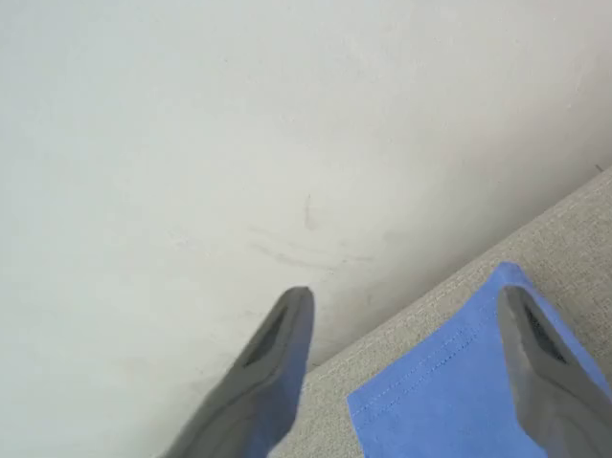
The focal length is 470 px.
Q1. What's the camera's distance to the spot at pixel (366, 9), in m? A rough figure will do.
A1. About 0.22 metres

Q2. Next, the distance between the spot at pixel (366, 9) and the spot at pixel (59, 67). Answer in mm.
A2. About 132 millimetres

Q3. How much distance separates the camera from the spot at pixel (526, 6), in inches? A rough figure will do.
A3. About 9 inches

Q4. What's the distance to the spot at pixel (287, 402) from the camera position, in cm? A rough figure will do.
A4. About 9 centimetres

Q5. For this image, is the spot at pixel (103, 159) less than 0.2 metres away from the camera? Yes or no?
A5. No

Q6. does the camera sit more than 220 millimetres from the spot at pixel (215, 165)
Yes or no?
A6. Yes

